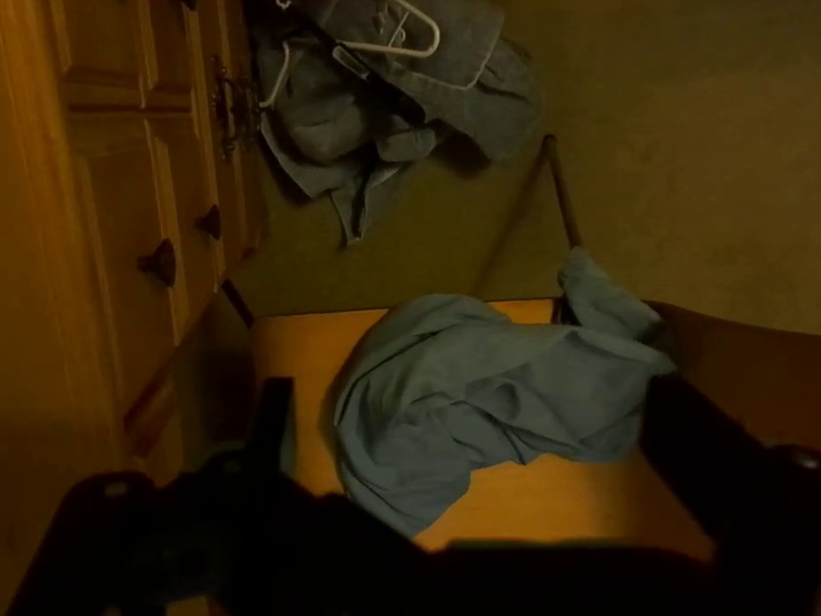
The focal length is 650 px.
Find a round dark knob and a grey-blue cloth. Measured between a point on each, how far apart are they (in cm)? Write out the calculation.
Round dark knob: pixel (160, 263), depth ≈ 41.7 cm
Grey-blue cloth: pixel (479, 392), depth ≈ 65.9 cm
Gap in the image plane ≈ 27.4 cm
Depth gap = 65.9 - 41.7 = 24.2 cm
Total distance = sqrt(gap in the image plane^2 + depth gap^2) = sqrt(27.4^2 + 24.2^2) = 36.6 cm
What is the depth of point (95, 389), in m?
0.34
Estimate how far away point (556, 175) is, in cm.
90.7
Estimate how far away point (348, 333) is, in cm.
68.3
